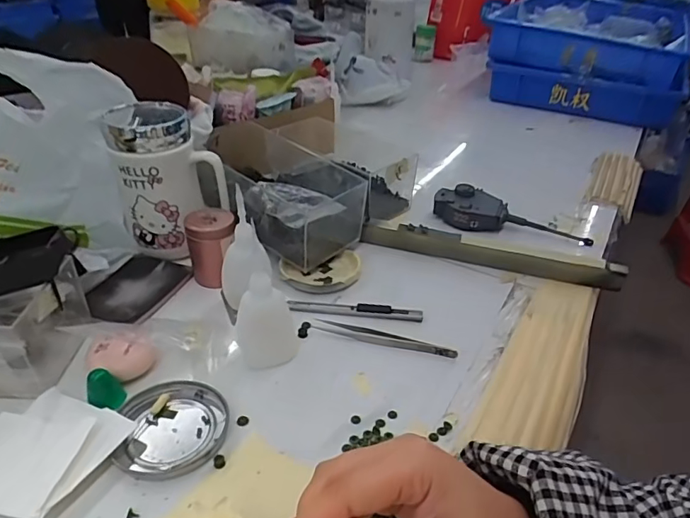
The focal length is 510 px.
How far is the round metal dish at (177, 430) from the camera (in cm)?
35.7
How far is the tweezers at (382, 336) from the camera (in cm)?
44.0
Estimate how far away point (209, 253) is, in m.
0.47
